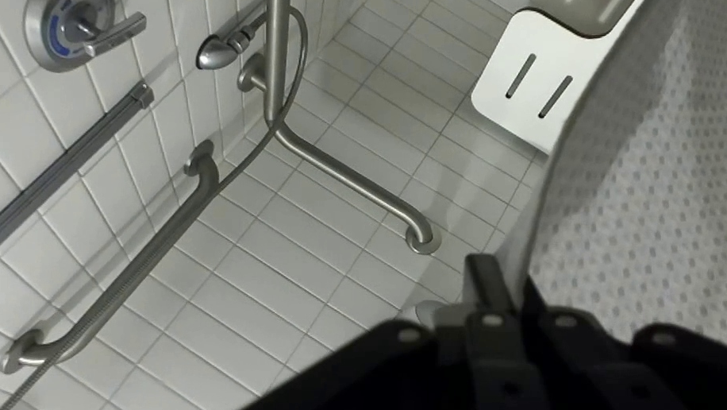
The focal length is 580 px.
Could you estimate how far the point at (442,58) is from the camera?
1567 mm
If you stretched a string from the seat near (541,83) straight to the point at (236,108), how long would it be?
657 mm
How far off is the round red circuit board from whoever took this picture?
no round red circuit board visible
